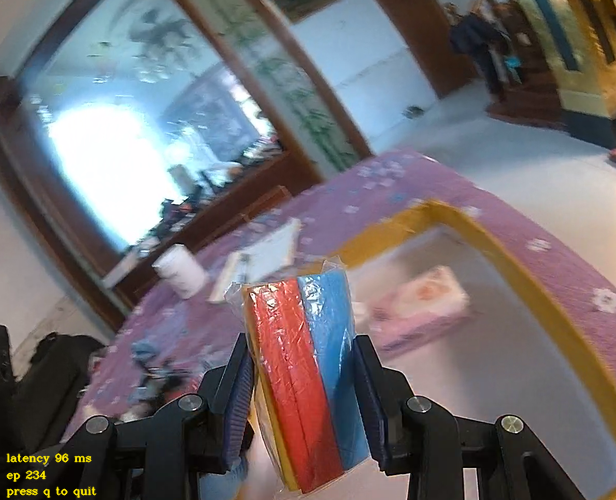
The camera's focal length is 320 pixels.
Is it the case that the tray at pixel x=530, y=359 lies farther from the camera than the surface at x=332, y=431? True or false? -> True
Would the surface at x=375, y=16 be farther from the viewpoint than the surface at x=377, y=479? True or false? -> True
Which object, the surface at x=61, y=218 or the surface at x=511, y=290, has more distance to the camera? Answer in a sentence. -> Given the surface at x=61, y=218 and the surface at x=511, y=290, the farther one from the lens is the surface at x=61, y=218.
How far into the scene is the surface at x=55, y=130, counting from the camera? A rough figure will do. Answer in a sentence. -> Relative to the camera, the surface at x=55, y=130 sits at a depth of 139 centimetres.
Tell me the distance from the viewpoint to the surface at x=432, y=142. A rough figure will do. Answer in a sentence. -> From where the picture was taken, the surface at x=432, y=142 is about 292 centimetres away.
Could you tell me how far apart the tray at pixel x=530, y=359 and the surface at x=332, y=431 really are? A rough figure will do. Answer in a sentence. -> The distance separating the tray at pixel x=530, y=359 and the surface at x=332, y=431 is roughly 14 centimetres.
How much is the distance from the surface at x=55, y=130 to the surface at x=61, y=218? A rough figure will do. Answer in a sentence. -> The actual distance between the surface at x=55, y=130 and the surface at x=61, y=218 is close to 59 centimetres.
